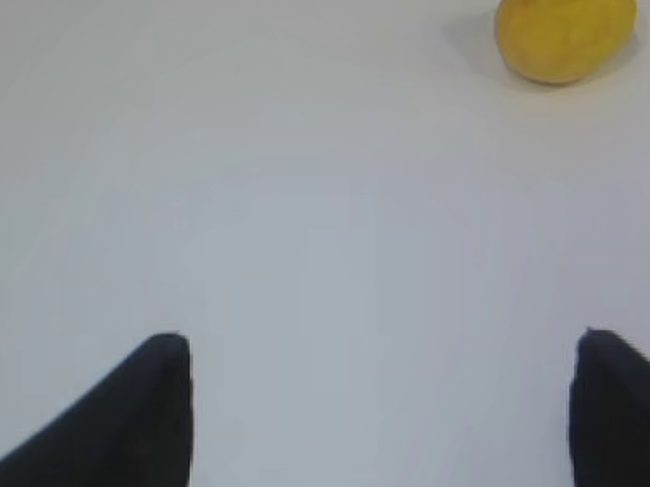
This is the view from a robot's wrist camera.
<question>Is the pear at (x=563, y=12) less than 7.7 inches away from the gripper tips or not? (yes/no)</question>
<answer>no</answer>
